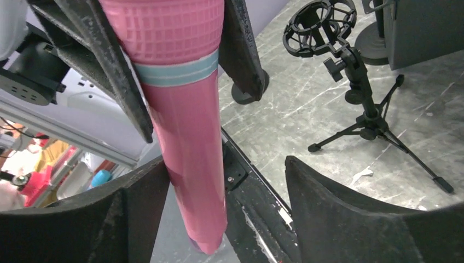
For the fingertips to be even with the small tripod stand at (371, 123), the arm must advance 14.1 centimetres.
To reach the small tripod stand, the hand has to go right.
